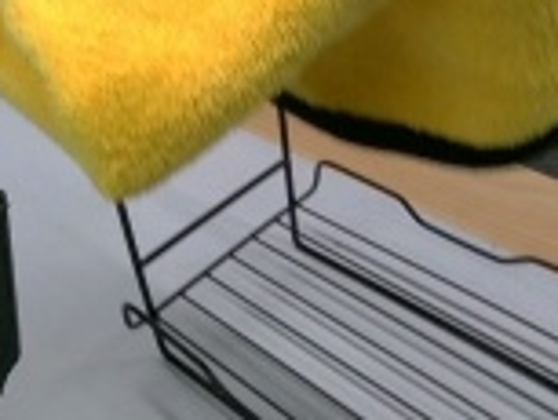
Could you figure out which of the surface at (333, 326) and the surface at (341, 180) is farther away? -> surface at (341, 180)
Tell me the distance from the viewpoint to the surface at (195, 144). (Unit: inches) -> 5.4
Estimate the camera's range to the surface at (257, 334). (Unit: inches) -> 16.7
